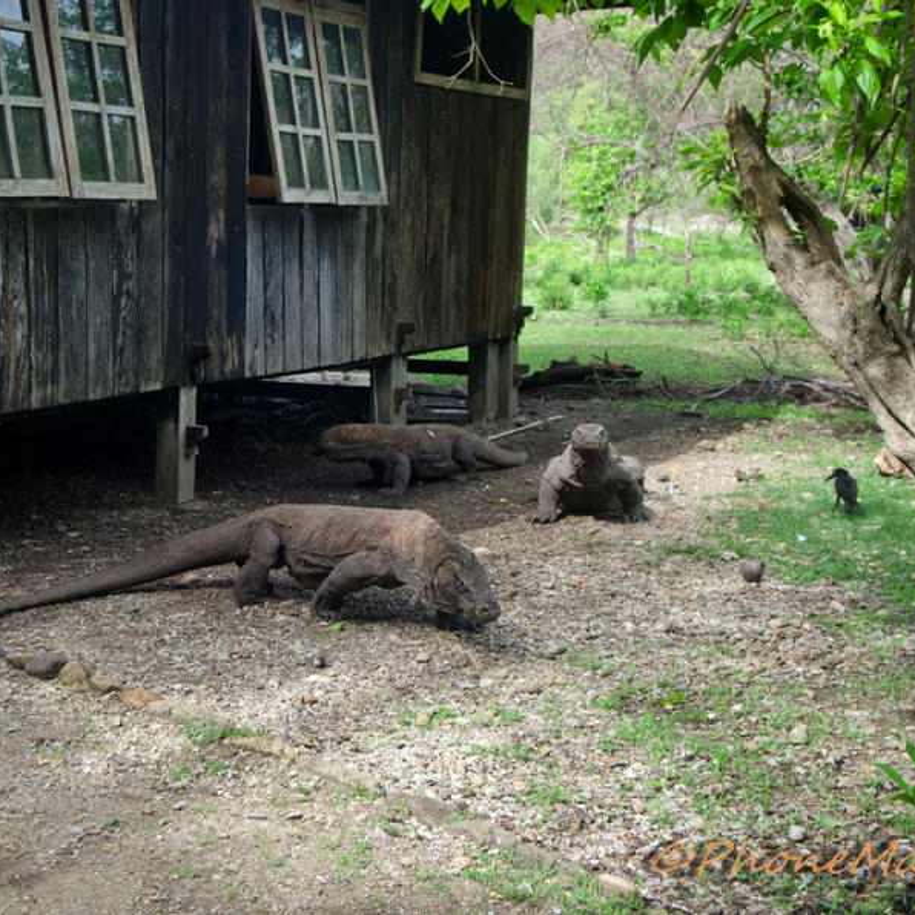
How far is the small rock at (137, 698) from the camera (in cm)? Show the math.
Endpoints: (117, 697), (161, 700)
Physical size ≈ 18.7 cm
Size in pixels = √((161 − 117)² + (700 − 697)²) = 44 px
Focal length ≈ 1280 px
Depth = focal length × physical size ÷ size in pixels = 1280 × 18.7 ÷ 44 = 544.0 cm
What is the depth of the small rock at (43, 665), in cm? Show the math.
Endpoints: (25, 663), (68, 663)
Physical size ≈ 19.1 cm
Size in pixels = 68 − 25 = 43 px
Depth = focal length × physical size ÷ size in pixels = 1280 × 19.1 ÷ 43 = 568.6 cm
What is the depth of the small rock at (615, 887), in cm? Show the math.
Endpoints: (594, 876), (641, 895)
Physical size ≈ 15.3 cm
Size in pixels = √((641 − 594)² + (895 − 876)²) = 51 px
Depth = focal length × physical size ÷ size in pixels = 1280 × 15.3 ÷ 51 = 384.0 cm
